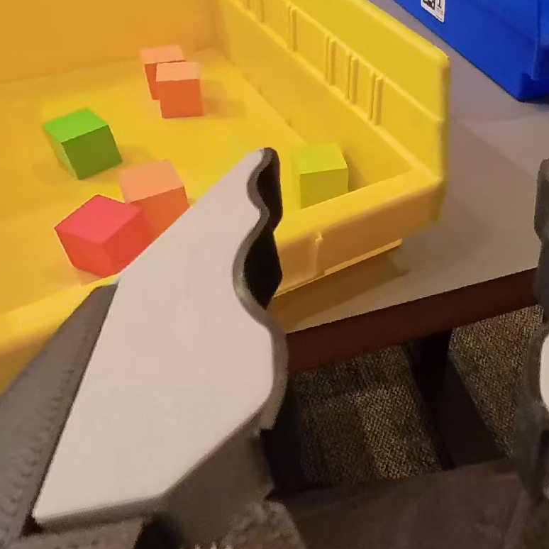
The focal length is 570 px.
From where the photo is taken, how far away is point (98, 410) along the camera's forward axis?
0.268 feet

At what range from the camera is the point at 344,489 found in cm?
29.8

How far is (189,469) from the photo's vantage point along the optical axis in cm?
7.2

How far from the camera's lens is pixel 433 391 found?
3.148 feet

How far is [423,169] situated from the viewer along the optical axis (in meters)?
0.248

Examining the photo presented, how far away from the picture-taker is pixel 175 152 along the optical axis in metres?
0.355

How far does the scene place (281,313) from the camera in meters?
0.265

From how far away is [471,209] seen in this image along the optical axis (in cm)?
30.0

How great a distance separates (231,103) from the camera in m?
0.393
